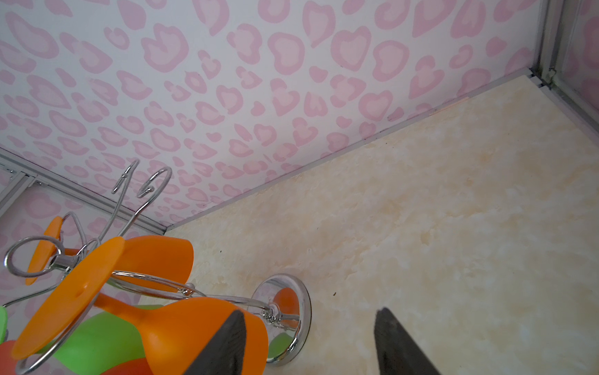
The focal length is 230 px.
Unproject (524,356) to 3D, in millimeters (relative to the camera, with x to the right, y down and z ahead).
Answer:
(253, 178, 248)

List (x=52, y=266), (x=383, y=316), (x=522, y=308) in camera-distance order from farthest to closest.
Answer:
1. (x=522, y=308)
2. (x=52, y=266)
3. (x=383, y=316)

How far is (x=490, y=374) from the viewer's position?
0.839 feet

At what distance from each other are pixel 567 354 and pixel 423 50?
17.69 inches

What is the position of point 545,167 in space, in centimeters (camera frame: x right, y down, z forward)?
(35.8, -2.8, 32.3)

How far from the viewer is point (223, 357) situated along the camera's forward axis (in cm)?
7.2

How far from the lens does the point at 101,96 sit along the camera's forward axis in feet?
1.737

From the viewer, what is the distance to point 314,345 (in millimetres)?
383

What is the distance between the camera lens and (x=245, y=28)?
1.366ft

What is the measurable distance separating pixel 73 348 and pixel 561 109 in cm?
75.7

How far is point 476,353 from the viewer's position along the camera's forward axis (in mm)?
271

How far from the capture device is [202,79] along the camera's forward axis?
49.1cm

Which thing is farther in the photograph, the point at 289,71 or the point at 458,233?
the point at 289,71

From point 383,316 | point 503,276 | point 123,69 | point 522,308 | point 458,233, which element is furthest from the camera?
point 123,69

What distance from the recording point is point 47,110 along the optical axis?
561 millimetres

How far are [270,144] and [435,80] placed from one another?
39.1 centimetres

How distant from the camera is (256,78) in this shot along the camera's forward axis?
480 mm

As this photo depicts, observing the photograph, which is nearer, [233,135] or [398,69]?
[398,69]

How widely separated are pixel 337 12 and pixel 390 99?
0.644 ft

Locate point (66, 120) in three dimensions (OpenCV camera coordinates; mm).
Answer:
(-565, -151, 583)

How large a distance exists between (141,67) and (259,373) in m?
0.547

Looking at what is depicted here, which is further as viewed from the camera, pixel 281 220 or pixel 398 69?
pixel 281 220

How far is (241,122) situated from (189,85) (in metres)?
0.125
